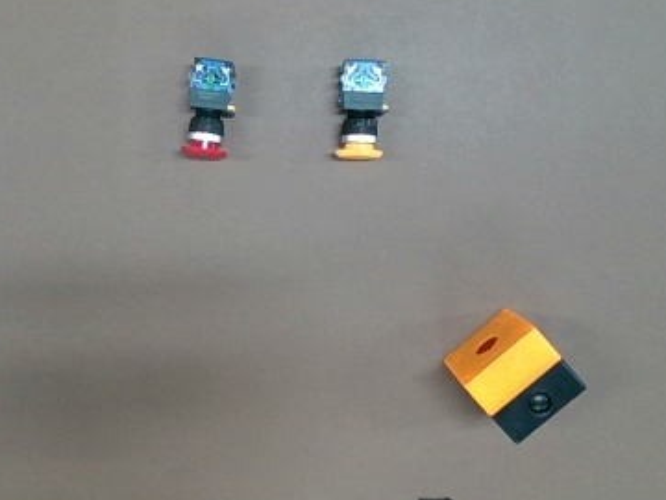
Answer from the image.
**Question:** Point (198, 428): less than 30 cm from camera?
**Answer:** no

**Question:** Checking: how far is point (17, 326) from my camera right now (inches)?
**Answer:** 24.0 in

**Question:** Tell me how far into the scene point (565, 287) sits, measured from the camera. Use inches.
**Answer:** 25.2 in

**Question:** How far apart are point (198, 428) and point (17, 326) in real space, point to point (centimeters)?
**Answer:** 18.6 cm

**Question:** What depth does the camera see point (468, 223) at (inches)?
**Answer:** 24.7 in

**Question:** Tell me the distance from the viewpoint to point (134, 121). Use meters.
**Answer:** 0.594 m

